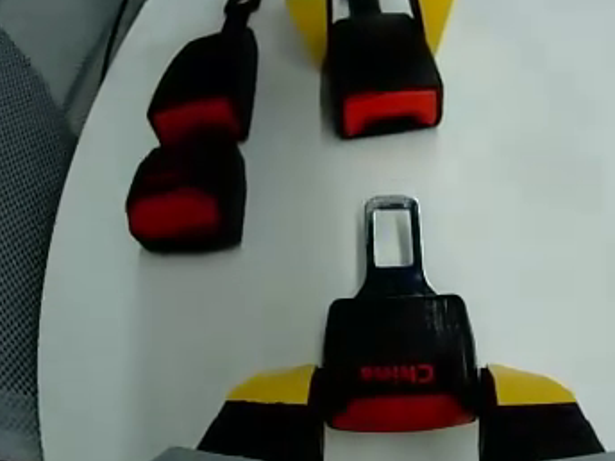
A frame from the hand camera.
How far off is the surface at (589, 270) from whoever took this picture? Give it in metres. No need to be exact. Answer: Somewhere near 0.13 metres.
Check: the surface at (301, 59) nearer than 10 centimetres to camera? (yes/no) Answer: no
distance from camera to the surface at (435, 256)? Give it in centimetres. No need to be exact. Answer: 15 centimetres or so.
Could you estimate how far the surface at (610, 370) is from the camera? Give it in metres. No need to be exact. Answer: Depth: 0.11 metres.
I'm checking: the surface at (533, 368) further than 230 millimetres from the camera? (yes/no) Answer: no
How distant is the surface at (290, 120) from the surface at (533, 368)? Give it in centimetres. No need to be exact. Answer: It comes to 17 centimetres.
